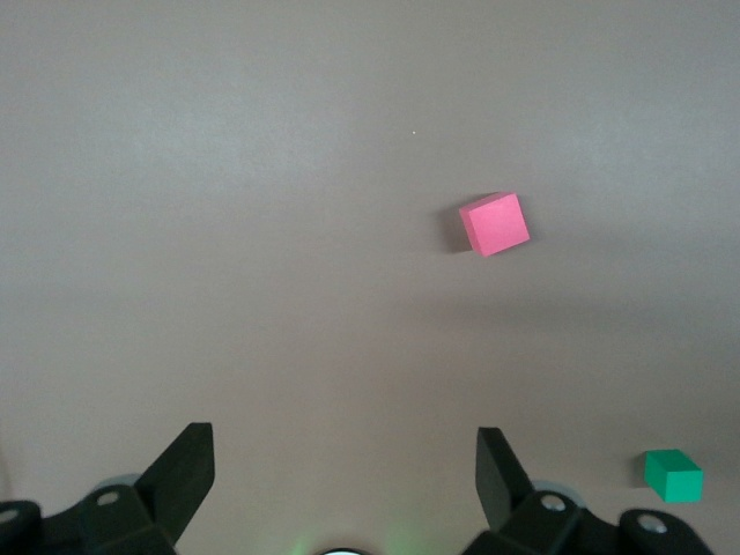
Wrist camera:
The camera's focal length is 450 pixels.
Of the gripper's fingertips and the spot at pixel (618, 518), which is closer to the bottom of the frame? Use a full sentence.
The spot at pixel (618, 518) is closer to the bottom edge than the gripper's fingertips.
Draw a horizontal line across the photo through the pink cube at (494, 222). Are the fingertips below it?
Yes.
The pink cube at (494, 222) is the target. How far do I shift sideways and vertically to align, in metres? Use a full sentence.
Depth aside, aligning with the pink cube at (494, 222) needs a move of 0.153 meters to the right and 0.101 meters up.
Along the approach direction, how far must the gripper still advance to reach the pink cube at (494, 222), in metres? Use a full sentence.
The gripper's remaining advance to be level with the pink cube at (494, 222) is 0.377 meters.
